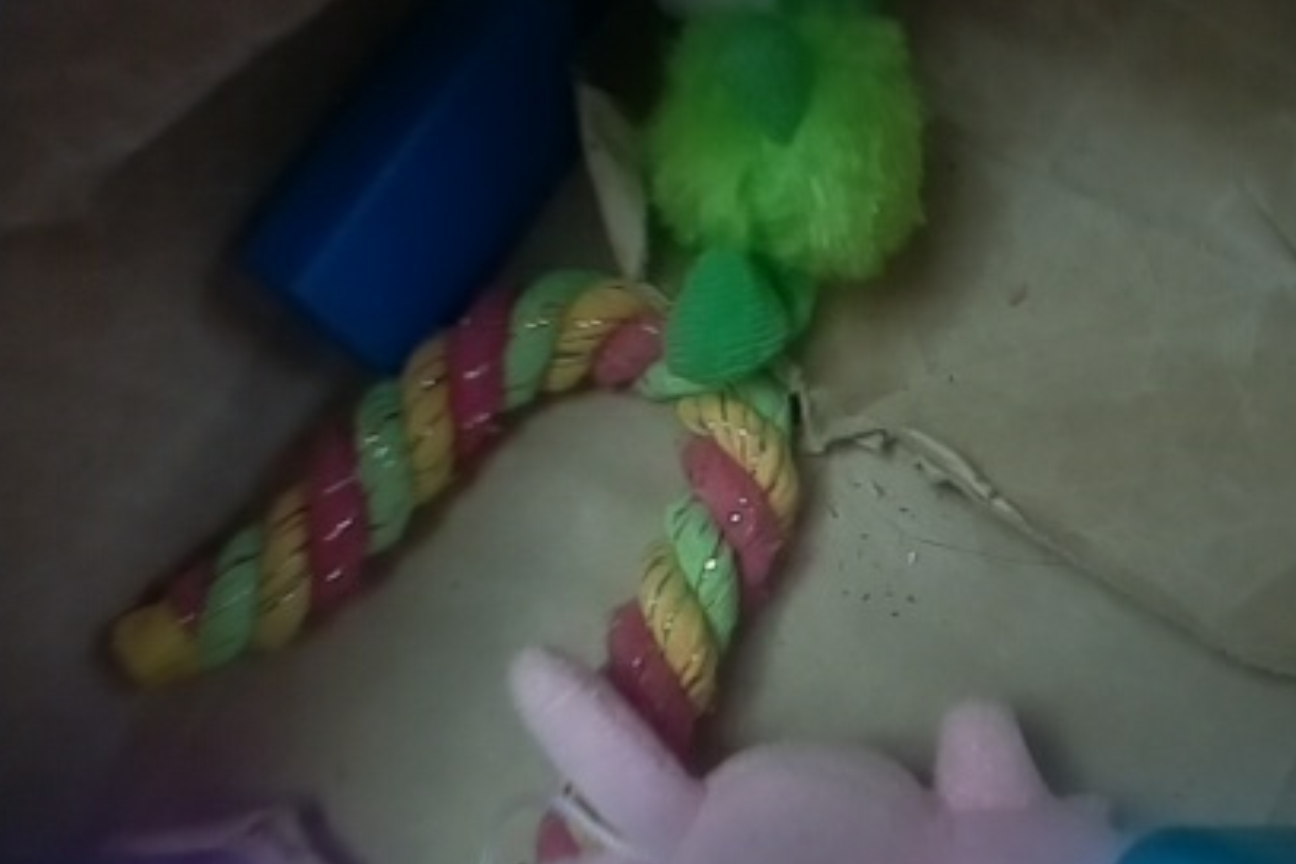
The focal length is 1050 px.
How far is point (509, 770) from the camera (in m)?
0.194
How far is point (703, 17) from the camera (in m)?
0.157
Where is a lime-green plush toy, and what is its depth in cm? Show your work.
Location: (786, 131)
Opposite edges: (665, 82), (913, 82)
Size in the image = 913 − 665 = 248 px
Actual size ≈ 3.9 cm
Distance = focal length × actual size / size in the image = 1050 × 3.9 / 248 = 16.5 cm
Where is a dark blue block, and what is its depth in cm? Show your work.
Location: (417, 192)
Opposite edges: (313, 319), (571, 1)
Size in the image = √((571 − 313)² + (319 − 1)²) = 409 px
Actual size ≈ 7.0 cm
Distance = focal length × actual size / size in the image = 1050 × 7.0 / 409 = 18.0 cm
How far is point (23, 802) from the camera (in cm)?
18.0
